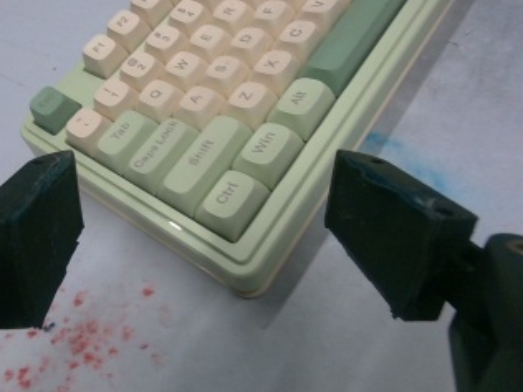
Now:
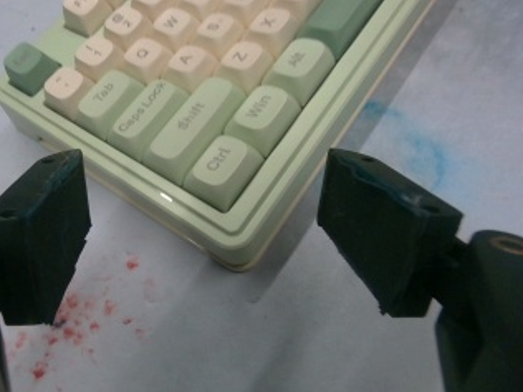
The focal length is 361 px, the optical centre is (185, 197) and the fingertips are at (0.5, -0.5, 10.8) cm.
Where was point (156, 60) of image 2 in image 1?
[168, 100]
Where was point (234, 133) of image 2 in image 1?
[241, 168]
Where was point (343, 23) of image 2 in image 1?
[341, 63]
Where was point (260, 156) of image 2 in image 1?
[266, 189]
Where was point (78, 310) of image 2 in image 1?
[97, 335]
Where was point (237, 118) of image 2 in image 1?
[244, 154]
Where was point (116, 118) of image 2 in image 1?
[132, 155]
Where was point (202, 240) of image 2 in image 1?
[213, 268]
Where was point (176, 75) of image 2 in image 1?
[186, 114]
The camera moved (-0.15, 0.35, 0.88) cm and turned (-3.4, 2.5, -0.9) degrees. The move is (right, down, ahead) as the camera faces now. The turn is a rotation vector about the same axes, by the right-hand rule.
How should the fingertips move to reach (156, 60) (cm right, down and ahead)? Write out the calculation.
Match in image 1: (168, 100)
Lens distortion: small
With the camera's turn undone = (168, 100) rotated by (3.4, -2.5, 0.9) degrees = (153, 76)
Parallax in y = 76 - 60 = 16 px
Pixels from centre = 76 - 197 = -121 px
Depth = (focal length · move down - pixels from centre · move ahead) / parallax = (361 · 0.35 - (-121) · 0.88) / 16 = (126.35 - (-106.48)) / 16 = 232.83 / 16 = 14.6 cm
Right of the camera = (x - centre x) · depth / focal length = (156 - 185) · 14.6 / 361 = -1.2 cm
Down from the camera = (y - centre y) · depth / focal length = (60 - 197) · 14.6 / 361 = -5.5 cm
Offset = (right, down, depth) - fingertips = (-1.2, -5.5, 14.6) - (0.5, -0.5, 10.8) = (-1.7, -5.0, 3.8) cm
Between the fingers? no
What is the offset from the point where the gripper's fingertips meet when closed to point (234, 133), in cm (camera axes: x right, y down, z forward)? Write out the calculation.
Match in image 1: (241, 168)
Lens distortion: small, but the parallax is too slight for a reliable depth
Estimated depth ≈ 12.0 cm
Right of the camera = (x - centre x) · depth / focal length = (234 - 185) · 12.0 / 361 = 1.6 cm
Down from the camera = (y - centre y) · depth / focal length = (133 - 197) · 12.0 / 361 = -2.1 cm
Offset = (right, down, depth) - fingertips = (1.6, -2.1, 12.0) - (0.5, -0.5, 10.8) = (1.1, -1.6, 1.2) cm
Between the fingers? no
